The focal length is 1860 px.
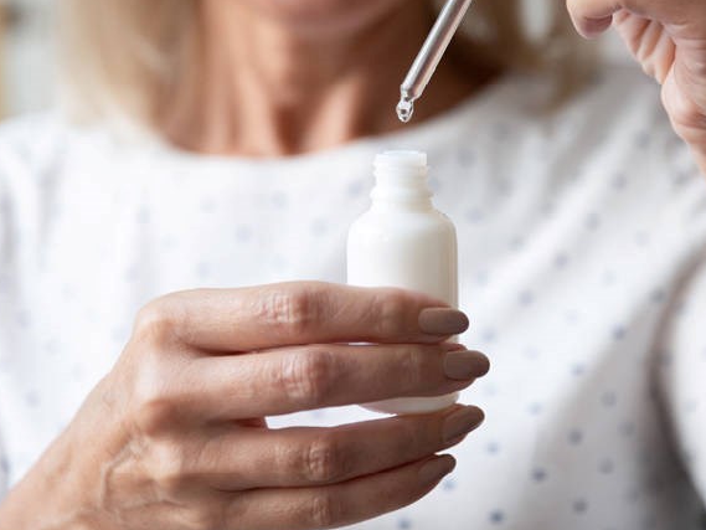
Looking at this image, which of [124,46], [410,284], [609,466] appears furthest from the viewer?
[124,46]

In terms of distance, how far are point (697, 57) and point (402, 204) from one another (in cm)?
13

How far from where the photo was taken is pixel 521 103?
1106mm

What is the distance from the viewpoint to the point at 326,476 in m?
0.71

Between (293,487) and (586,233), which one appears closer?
(293,487)

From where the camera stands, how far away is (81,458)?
784 mm

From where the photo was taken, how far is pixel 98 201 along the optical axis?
1102mm

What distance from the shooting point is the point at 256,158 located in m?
1.12

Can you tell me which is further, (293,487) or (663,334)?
(663,334)

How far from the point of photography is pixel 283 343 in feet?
2.31

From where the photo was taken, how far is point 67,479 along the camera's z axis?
0.80m

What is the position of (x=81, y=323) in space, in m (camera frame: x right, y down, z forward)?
(-0.15, 0.03, 1.06)

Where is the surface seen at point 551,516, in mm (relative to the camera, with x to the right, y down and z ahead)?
(104, 131, 971)

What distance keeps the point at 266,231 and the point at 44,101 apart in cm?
155

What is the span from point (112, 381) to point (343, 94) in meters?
0.40

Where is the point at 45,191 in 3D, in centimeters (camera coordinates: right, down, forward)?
(-18, -4, 112)

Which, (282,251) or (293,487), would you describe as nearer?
(293,487)

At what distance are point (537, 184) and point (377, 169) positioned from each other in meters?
0.36

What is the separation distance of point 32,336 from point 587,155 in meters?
0.33

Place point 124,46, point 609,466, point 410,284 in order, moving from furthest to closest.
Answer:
1. point 124,46
2. point 609,466
3. point 410,284

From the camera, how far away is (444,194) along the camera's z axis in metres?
1.06

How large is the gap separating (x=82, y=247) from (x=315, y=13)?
0.20 metres

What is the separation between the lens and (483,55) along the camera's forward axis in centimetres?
115
